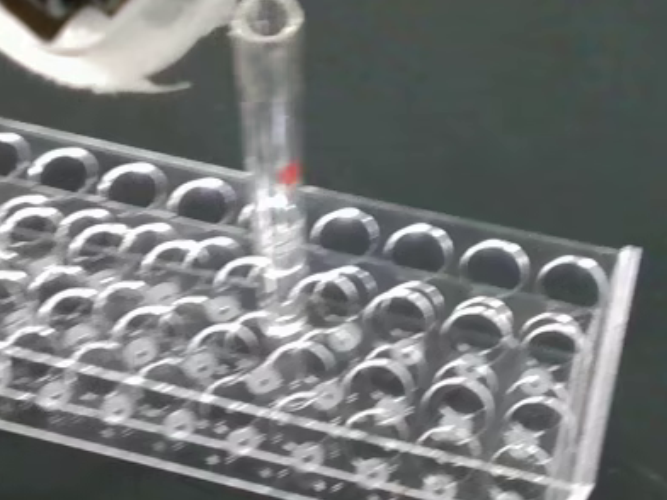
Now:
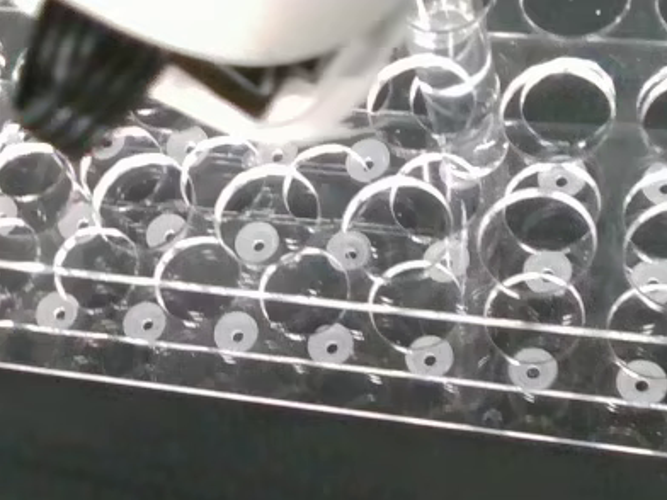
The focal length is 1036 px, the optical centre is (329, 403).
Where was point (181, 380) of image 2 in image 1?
[74, 434]
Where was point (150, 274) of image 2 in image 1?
[64, 362]
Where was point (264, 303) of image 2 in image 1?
[139, 390]
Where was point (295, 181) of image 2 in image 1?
[171, 316]
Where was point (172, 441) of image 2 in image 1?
[60, 475]
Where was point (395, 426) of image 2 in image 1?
[213, 481]
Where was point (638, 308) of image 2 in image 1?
[377, 424]
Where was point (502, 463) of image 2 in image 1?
out of view
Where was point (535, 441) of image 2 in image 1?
out of view
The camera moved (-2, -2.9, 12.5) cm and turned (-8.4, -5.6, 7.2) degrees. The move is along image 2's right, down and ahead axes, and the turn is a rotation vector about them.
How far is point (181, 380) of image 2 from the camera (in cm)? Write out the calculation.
Match in image 1: (74, 434)
Lens distortion: small
With the camera's turn undone = (74, 434) rotated by (8.4, 5.6, -7.2) degrees = (175, 308)
Parallax in y = 308 - 380 = -72 px
Pixels from centre = 308 - 403 = -95 px
Depth = (focal length * move down - pixels from centre * move ahead) / parallax = (1036 * (-2.9) - (-95) * 12.5) / (-72) = (-3004.4 - (-1187.5)) / (-72) = -1816.9 / (-72) = 25.2 cm
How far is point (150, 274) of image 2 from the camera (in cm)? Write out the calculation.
Match in image 1: (64, 362)
Lens distortion: small
With the camera's turn undone = (64, 362) rotated by (8.4, 5.6, -7.2) degrees = (154, 238)
Parallax in y = 238 - 274 = -36 px
Pixels from centre = 238 - 403 = -165 px
Depth = (focal length * move down - pixels from centre * move ahead) / parallax = (1036 * (-2.9) - (-165) * 12.5) / (-36) = (-3004.4 - (-2062.5)) / (-36) = -941.9 / (-36) = 26.2 cm
